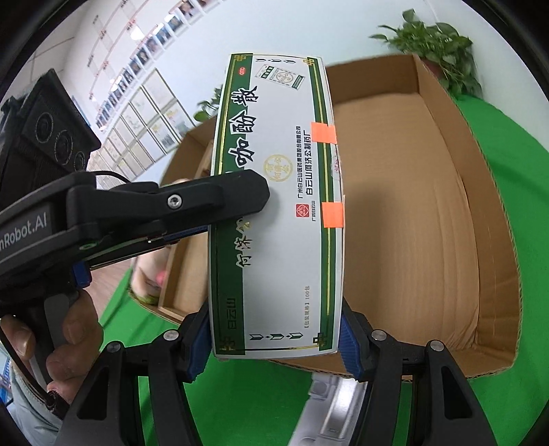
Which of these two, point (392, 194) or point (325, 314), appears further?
point (392, 194)

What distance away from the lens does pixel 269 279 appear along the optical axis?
0.293 feet

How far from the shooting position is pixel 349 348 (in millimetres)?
76

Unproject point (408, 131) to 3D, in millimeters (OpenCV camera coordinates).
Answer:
(154, -122, 191)

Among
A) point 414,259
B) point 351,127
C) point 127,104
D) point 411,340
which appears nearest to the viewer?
point 411,340

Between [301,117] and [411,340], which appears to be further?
[411,340]

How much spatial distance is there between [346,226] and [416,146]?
0.413 feet

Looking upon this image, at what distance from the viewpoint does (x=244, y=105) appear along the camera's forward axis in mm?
94

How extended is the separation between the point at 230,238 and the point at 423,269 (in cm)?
15.2

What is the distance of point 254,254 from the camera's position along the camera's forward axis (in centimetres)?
8.9

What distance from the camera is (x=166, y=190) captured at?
6.8 cm

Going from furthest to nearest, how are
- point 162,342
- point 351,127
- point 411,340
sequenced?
point 351,127 → point 411,340 → point 162,342

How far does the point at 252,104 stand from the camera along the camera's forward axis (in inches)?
3.72

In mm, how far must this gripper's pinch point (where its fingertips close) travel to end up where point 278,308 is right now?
41

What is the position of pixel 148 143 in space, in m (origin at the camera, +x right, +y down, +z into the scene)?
(-1.071, -0.761, 1.395)

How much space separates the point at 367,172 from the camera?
20.3 centimetres

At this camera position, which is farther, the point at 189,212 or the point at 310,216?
the point at 310,216

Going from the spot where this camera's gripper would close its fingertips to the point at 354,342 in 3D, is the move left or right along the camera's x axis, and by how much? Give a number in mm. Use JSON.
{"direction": "right", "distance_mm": 30}

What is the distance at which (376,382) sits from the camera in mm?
48

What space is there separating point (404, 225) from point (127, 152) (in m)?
2.183

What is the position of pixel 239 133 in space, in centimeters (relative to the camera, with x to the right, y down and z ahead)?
(-1.8, -4.9, 9.3)

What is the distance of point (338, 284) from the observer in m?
0.093

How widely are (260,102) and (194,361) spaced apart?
0.123m

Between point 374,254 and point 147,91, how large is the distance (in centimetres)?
167.9

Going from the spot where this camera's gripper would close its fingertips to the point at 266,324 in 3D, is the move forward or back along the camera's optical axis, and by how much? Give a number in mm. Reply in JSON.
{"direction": "back", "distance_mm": 41}

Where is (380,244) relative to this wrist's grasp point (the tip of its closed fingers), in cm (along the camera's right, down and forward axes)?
(9.0, -2.8, 4.1)

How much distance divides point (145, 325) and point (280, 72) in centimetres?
41.1
